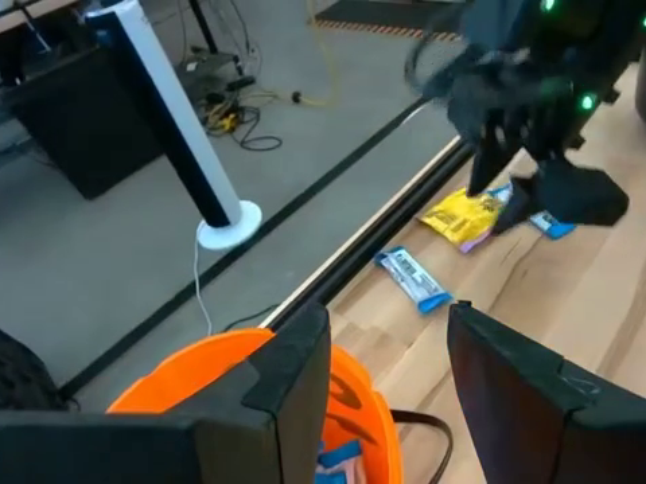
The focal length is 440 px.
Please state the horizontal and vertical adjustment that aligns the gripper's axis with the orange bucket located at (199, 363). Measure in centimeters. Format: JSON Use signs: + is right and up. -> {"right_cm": -10.3, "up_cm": -10.3}
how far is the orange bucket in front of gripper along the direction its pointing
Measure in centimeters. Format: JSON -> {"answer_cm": 12.9}
